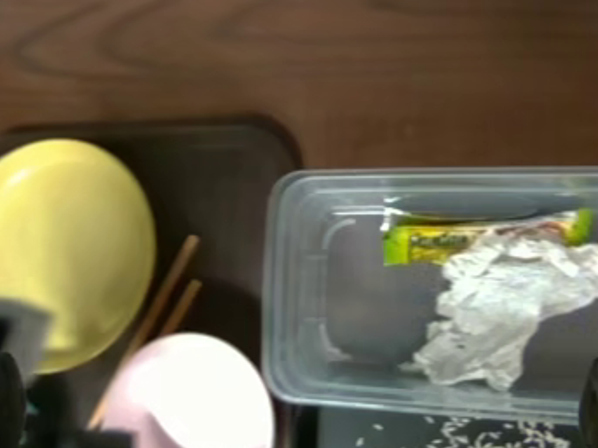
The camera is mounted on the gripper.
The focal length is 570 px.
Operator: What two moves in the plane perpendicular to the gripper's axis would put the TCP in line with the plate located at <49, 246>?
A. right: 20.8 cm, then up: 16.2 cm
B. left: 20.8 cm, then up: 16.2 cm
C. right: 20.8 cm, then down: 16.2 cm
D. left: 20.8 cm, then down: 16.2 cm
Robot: D
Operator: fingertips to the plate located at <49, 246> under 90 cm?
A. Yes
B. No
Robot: A
